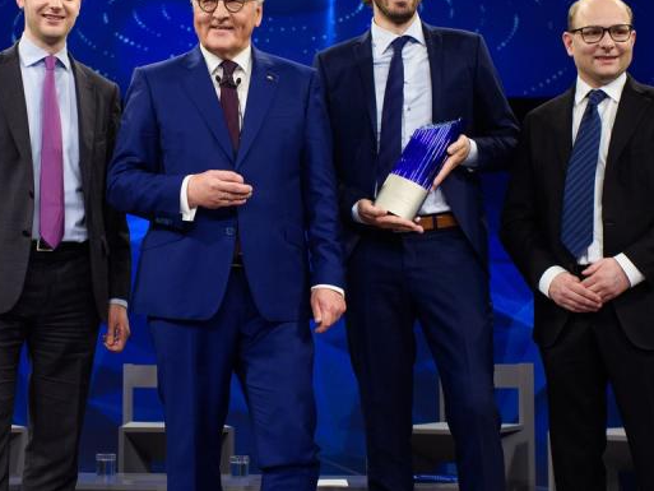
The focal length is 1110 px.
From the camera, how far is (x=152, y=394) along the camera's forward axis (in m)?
6.23

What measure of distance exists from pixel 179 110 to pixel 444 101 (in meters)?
0.71

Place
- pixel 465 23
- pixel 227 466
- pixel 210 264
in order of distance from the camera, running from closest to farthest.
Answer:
pixel 210 264
pixel 227 466
pixel 465 23

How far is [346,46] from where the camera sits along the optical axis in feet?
9.68

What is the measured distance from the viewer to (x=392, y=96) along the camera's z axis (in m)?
2.84

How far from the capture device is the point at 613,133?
9.37 ft

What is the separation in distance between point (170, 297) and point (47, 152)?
564 mm

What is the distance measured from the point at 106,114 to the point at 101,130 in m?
0.06

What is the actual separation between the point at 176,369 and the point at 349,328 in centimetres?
53

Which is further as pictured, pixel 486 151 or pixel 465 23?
pixel 465 23

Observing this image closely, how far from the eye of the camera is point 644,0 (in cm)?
598

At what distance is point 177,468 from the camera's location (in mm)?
2501

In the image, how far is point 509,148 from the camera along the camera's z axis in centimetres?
292

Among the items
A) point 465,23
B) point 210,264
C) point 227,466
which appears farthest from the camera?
point 465,23

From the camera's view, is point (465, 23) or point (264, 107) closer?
point (264, 107)

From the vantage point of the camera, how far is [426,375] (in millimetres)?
6247

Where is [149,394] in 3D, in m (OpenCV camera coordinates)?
(-1.00, 0.84, 6.23)

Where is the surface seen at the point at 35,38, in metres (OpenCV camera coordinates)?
(-0.76, -0.54, 2.82)

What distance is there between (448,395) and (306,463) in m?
0.46

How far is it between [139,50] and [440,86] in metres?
3.39

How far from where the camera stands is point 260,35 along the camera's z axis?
5985 millimetres

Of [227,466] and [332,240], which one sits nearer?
[332,240]

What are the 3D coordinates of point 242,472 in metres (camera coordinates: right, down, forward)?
(-0.28, 0.74, 3.66)
